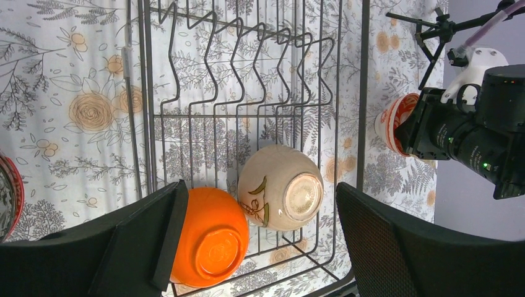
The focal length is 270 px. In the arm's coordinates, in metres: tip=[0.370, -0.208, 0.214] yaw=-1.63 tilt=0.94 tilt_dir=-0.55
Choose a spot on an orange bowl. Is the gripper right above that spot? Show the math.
Orange bowl: at (212, 247)
Going straight down, the gripper lands at: (169, 155)
Offset right in the picture ≈ 0.021 m
Offset up in the picture ≈ -0.089 m
Picture right, in the arm's axes = (cos(yaw), sin(yaw)) = (cos(-1.63), sin(-1.63)) = (-0.059, -0.998)
Picture up, in the arm's axes = (-sin(yaw), cos(yaw)) = (0.998, -0.059)
Move = offset right × picture right + offset up × picture up = 0.021 × (-0.059, -0.998) + (-0.089) × (0.998, -0.059) = (-0.090, -0.016) m
Target = tip + move = (0.370, -0.208) + (-0.090, -0.016) = (0.280, -0.224) m
Length of the move = √((-0.090)² + (-0.016)²) = 0.091 m
Lined up (within 0.02 m)? 0.091 ≥ 0.02, so no
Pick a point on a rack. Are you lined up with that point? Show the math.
Rack: at (243, 101)
Going straight down, the gripper lands at: (169, 155)
Offset right in the picture ≈ 0.099 m
Offset up in the picture ≈ 0.069 m
Picture right, in the arm's axes = (cos(yaw), sin(yaw)) = (cos(-1.63), sin(-1.63)) = (-0.059, -0.998)
Picture up, in the arm's axes = (-sin(yaw), cos(yaw)) = (0.998, -0.059)
Move = offset right × picture right + offset up × picture up = 0.099 × (-0.059, -0.998) + 0.069 × (0.998, -0.059) = (0.063, -0.103) m
Target = tip + move = (0.370, -0.208) + (0.063, -0.103) = (0.433, -0.311) m
Length of the move = √(0.063² + (-0.103)²) = 0.121 m
Lined up (within 0.02 m)? 0.121 ≥ 0.02, so no
